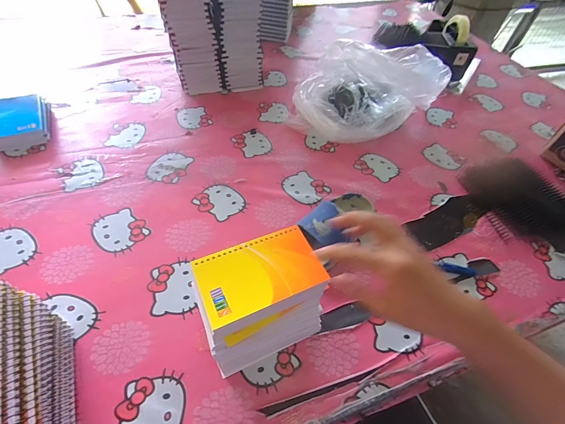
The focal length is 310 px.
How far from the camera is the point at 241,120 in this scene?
2.253ft

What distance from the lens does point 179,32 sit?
0.628 m

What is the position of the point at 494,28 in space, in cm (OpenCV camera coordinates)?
(133.7, -115.9, 193.2)

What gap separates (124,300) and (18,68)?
0.734 meters

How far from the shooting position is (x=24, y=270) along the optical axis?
0.433 metres

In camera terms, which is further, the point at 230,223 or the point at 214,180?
the point at 214,180

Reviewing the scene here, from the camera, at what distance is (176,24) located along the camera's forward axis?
614mm

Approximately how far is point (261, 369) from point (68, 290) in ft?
0.933

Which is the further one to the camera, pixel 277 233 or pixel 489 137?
pixel 489 137

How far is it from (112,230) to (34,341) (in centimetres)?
21.4

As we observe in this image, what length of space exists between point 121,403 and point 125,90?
0.667m

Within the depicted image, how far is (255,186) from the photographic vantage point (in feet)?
1.860

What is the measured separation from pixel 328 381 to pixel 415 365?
4.52 inches

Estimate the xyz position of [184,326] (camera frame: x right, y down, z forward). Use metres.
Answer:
(-0.128, 0.149, 0.401)

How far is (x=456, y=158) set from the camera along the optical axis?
2.171 feet

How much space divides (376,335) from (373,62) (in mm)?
517

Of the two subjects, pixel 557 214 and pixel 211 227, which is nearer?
pixel 211 227

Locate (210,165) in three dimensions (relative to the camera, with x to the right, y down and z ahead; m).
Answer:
(-0.139, -0.091, 0.591)

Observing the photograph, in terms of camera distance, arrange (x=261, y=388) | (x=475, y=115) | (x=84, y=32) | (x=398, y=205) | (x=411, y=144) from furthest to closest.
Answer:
(x=84, y=32) > (x=475, y=115) > (x=411, y=144) > (x=398, y=205) > (x=261, y=388)

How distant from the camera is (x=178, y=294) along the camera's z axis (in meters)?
0.427

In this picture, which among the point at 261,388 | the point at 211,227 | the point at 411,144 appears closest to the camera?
the point at 261,388

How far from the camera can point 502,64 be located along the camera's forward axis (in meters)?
0.958

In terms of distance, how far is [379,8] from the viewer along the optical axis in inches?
46.77
